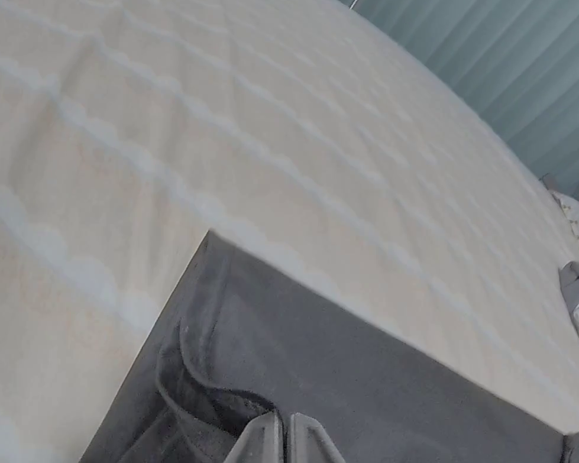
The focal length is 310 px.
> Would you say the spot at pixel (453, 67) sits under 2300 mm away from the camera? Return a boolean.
True
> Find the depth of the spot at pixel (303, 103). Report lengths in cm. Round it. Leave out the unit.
31
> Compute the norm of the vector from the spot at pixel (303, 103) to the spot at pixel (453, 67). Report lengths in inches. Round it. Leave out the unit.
54
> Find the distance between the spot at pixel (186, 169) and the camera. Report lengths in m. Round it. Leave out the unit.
0.19
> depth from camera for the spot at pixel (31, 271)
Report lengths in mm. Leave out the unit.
110
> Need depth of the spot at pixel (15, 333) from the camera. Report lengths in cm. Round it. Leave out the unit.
9
